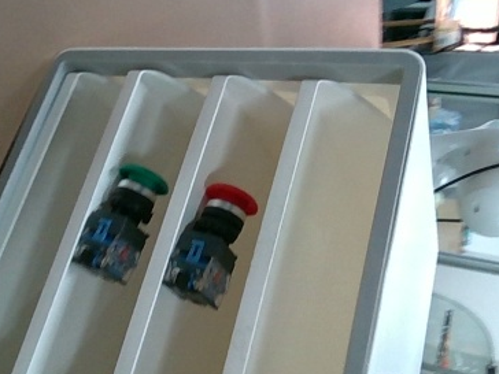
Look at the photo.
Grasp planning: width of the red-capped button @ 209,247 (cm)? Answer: About 3.5 cm across.
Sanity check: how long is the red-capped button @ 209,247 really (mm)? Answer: Somewhere around 79 mm.
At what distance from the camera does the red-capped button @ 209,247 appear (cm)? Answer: It's about 33.6 cm away.
